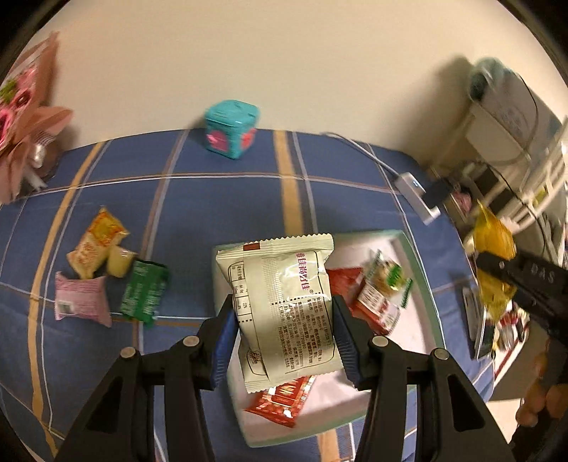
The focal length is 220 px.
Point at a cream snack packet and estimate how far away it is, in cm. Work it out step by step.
Position in the image: (279, 281)
Edge pixels: (238, 320), (331, 299)
Size in pixels = sqrt((331 - 238)^2 + (320 - 299)^2) = 95 px
Actual size: about 4.7 cm
Distance from the camera = focal length * actual size / size in pixels = 220 * 4.7 / 95 = 10.9 cm
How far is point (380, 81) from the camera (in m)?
0.346
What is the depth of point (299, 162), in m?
0.394
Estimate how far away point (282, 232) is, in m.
0.308
